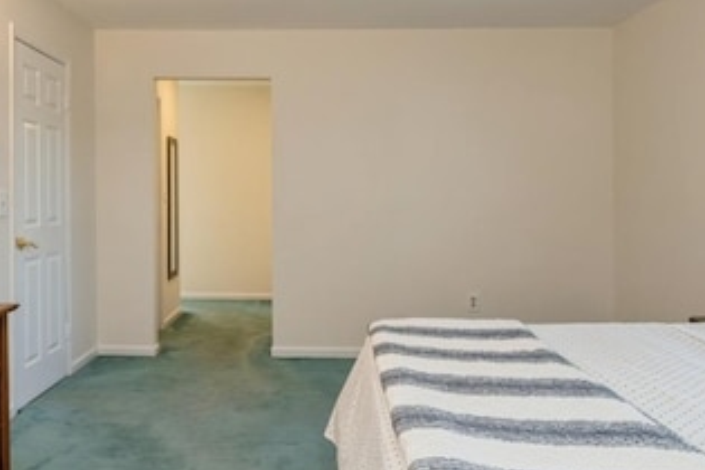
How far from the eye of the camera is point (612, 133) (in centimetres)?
494

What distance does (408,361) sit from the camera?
6.19 feet

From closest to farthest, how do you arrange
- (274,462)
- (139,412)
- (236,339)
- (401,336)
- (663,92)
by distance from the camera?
(401,336), (274,462), (139,412), (663,92), (236,339)

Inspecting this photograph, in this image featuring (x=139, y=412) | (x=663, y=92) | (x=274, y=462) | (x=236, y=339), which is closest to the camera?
(x=274, y=462)

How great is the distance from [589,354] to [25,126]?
10.00 ft

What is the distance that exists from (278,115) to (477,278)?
1955mm

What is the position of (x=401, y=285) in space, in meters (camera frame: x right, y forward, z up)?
(0.34, 4.84, -0.38)

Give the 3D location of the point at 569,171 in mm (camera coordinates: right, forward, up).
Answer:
(1593, 4941, 486)

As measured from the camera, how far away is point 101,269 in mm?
4573

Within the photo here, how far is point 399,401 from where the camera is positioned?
1.51 metres

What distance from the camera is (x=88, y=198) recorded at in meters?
4.39

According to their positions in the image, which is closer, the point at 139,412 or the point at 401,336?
the point at 401,336

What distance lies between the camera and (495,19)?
456cm

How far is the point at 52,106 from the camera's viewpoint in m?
3.71

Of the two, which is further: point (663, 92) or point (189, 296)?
point (189, 296)

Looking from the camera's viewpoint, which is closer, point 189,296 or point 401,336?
point 401,336

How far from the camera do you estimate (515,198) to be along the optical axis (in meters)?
4.92

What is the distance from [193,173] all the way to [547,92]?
13.7 ft

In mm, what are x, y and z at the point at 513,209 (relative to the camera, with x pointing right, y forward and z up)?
(1182, 4917, 200)

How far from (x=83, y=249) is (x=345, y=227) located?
1.95m

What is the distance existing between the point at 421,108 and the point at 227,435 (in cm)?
283

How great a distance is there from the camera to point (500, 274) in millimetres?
4918

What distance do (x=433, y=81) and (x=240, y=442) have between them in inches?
119
